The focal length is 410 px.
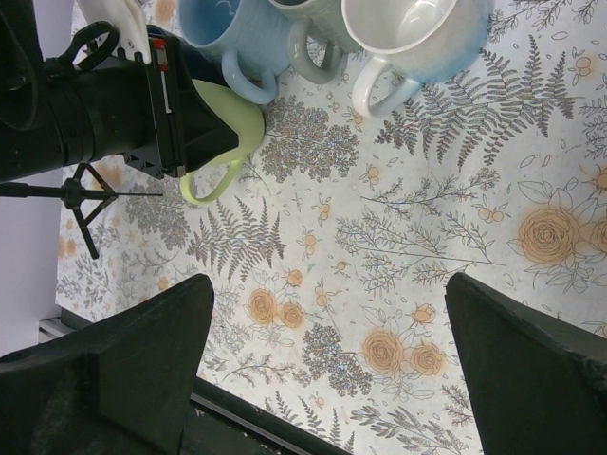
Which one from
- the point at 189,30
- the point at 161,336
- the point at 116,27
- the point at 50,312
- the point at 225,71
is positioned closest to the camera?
the point at 161,336

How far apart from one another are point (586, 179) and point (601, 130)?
3.5 cm

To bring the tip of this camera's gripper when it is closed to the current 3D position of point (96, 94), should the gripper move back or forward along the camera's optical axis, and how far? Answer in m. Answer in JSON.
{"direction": "forward", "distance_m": 0.118}

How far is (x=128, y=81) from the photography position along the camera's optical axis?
283 mm

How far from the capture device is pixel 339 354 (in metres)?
0.40

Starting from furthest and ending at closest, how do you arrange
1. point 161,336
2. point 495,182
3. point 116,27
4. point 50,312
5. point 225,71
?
point 50,312
point 225,71
point 495,182
point 116,27
point 161,336

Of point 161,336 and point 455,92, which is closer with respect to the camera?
point 161,336

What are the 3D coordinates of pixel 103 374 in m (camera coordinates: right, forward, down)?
(-0.039, 0.082, 0.029)

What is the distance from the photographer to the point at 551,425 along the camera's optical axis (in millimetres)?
75

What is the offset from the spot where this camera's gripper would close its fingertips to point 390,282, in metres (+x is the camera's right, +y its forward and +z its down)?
(0.069, 0.215, 0.030)

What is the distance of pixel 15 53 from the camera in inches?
8.36

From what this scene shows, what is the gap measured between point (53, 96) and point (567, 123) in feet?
1.11

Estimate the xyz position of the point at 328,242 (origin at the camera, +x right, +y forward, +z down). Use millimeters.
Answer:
(25, 402, 14)

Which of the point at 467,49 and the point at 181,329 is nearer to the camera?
the point at 181,329

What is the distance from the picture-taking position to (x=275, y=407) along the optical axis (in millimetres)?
444

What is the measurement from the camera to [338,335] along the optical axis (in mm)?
397

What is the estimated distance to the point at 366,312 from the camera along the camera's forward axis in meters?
0.38

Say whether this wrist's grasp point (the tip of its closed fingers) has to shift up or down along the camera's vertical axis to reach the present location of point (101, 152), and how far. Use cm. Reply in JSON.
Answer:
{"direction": "up", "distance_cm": 6.9}

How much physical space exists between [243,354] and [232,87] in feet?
0.95

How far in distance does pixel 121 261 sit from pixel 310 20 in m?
0.45

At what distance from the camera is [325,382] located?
1.330 feet

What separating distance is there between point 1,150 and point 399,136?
0.28 meters

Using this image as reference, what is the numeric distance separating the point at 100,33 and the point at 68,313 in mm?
585

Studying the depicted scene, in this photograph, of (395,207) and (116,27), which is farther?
(395,207)

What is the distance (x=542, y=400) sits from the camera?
0.08 metres

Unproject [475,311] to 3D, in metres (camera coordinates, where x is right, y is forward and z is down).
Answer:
(0.050, 0.116, 0.025)

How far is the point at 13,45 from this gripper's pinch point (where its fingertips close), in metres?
0.20
